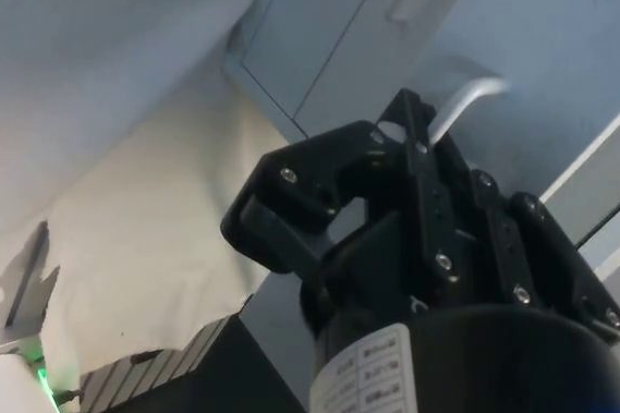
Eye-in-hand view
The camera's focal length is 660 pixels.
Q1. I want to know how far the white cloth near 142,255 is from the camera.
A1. About 76.9 cm.

